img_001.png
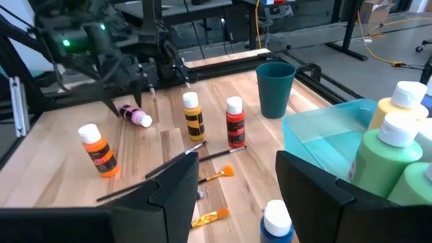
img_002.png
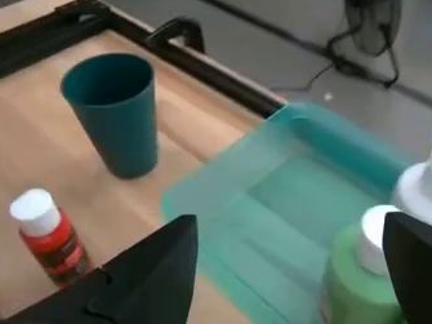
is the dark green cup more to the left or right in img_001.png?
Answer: Right
